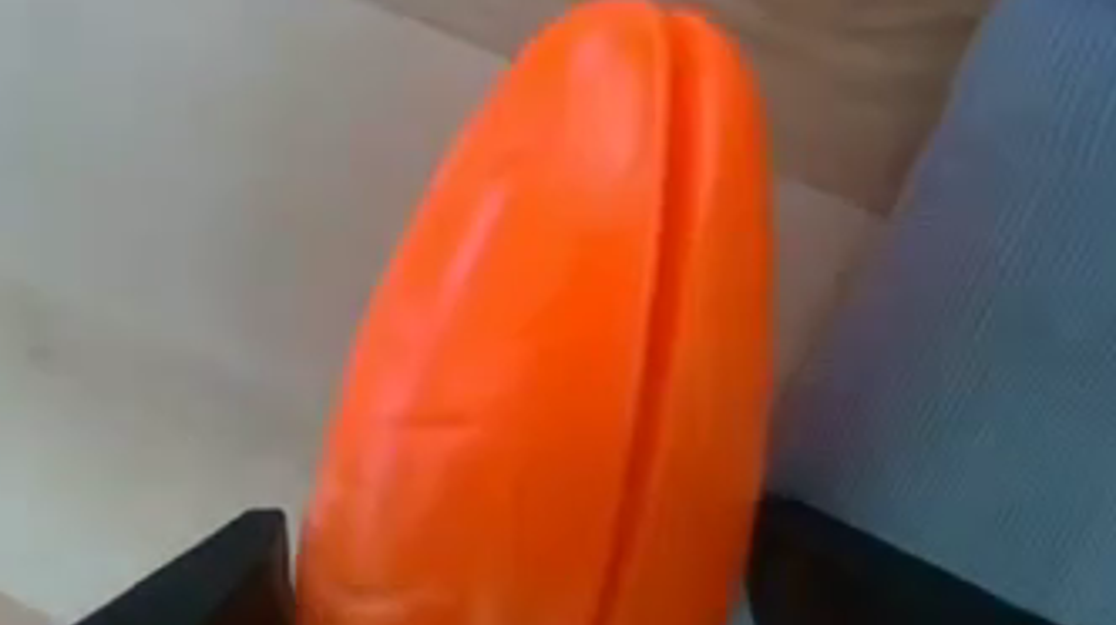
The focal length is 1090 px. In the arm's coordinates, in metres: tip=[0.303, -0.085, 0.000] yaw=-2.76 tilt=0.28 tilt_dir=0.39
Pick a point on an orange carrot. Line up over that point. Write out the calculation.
Orange carrot: at (536, 435)
Where the gripper would land: (515, 554)
Offset right in the picture ≈ 0.005 m
Offset up in the picture ≈ 0.023 m
Picture right, in the arm's axes = (cos(yaw), sin(yaw)) = (cos(-2.76), sin(-2.76)) = (-0.928, -0.372)
Picture up, in the arm's axes = (-sin(yaw), cos(yaw)) = (0.372, -0.928)
Move = offset right * picture right + offset up * picture up = 0.005 * (-0.928, -0.372) + 0.023 * (0.372, -0.928) = (0.004, -0.023) m
Target = tip + move = (0.303, -0.085) + (0.004, -0.023) = (0.307, -0.108) m
Distance to move = sqrt(0.004^2 + (-0.023)^2) = 0.023 m
Lined up before moving (within 0.02 m)? 0.023 >= 0.02, so no
